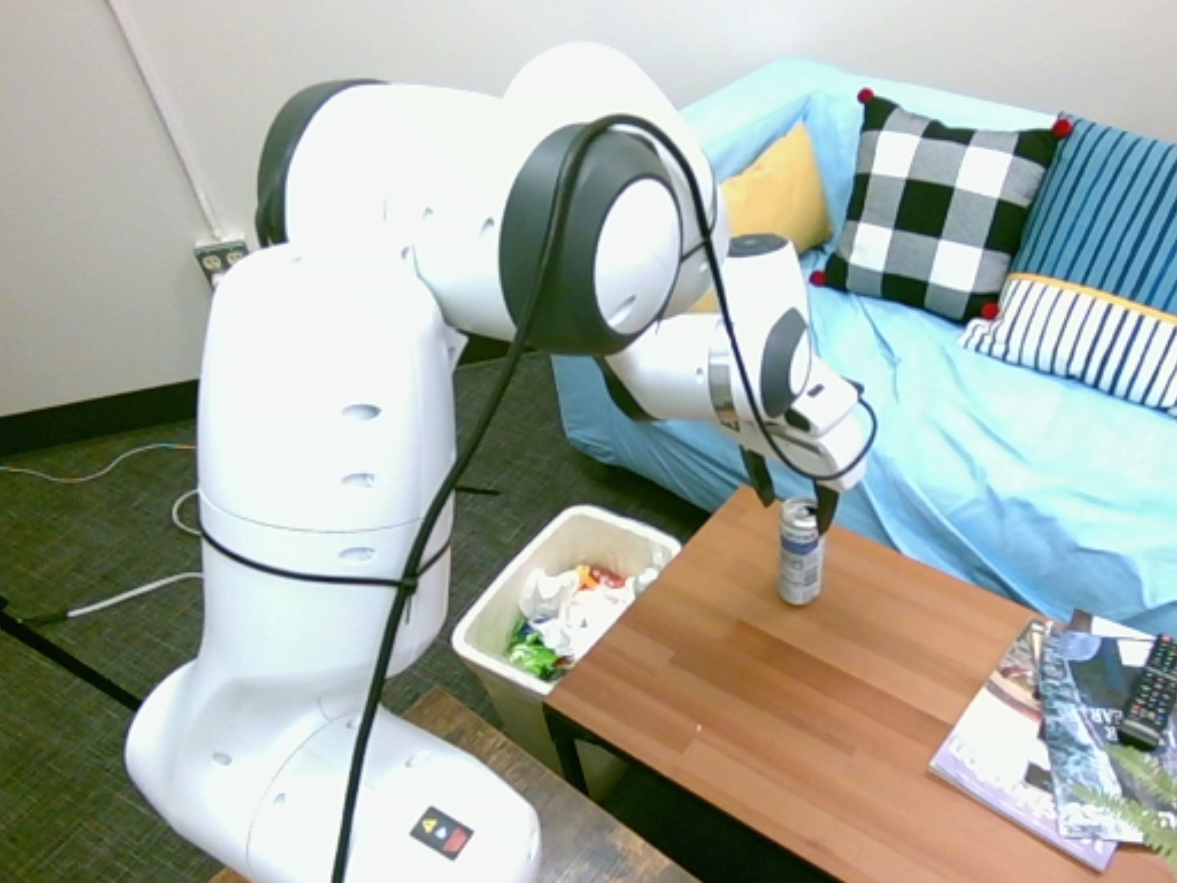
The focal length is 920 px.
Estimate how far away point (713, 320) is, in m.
0.805
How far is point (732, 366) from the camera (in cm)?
78.3
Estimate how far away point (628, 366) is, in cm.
78.5
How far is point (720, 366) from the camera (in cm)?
78.6
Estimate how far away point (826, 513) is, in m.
1.012
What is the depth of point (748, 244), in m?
0.823
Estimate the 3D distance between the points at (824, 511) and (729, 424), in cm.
14.4
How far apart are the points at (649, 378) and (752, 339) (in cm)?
9.8
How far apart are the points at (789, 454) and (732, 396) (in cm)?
19.0
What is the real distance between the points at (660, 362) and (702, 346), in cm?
4.0
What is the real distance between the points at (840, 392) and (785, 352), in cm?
13.4
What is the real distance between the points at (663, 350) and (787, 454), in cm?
22.3
